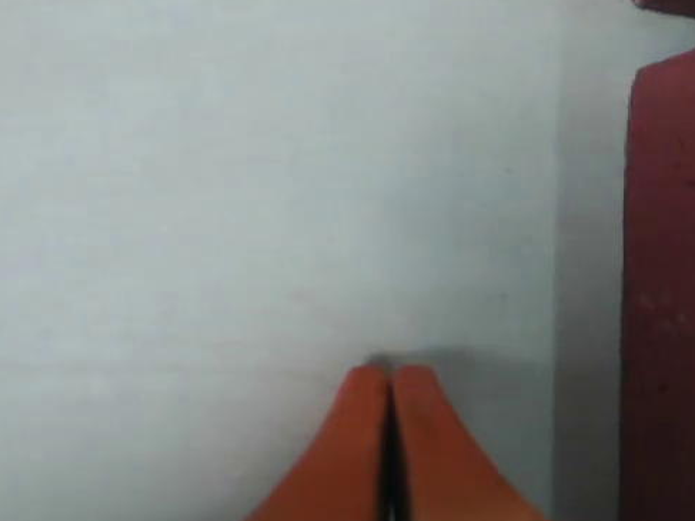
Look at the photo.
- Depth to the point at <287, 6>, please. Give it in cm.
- about 12.3cm
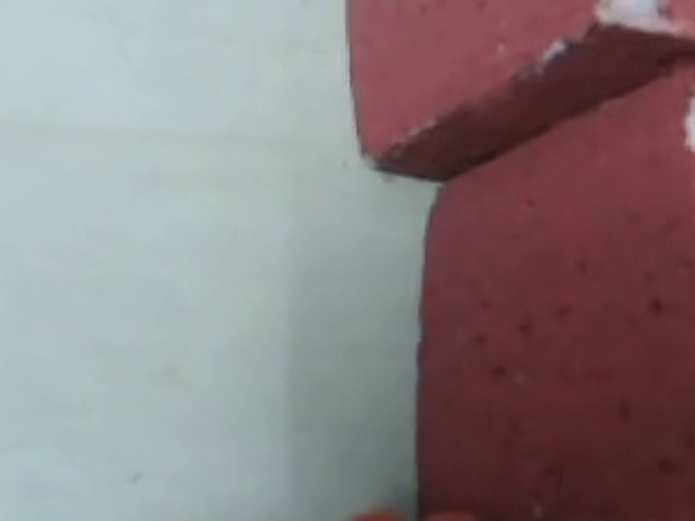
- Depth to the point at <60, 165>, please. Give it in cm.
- about 12.2cm
